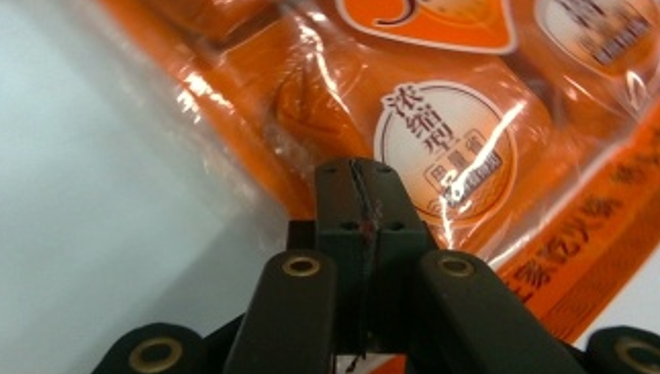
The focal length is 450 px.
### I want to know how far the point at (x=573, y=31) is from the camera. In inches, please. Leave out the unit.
5.0

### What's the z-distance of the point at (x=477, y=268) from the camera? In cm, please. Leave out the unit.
7.3

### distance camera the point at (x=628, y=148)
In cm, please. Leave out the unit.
12.3

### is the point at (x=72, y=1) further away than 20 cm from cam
no

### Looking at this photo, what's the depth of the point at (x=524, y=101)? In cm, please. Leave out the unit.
11.2

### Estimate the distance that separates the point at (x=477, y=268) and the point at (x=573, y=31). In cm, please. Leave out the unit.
9.2

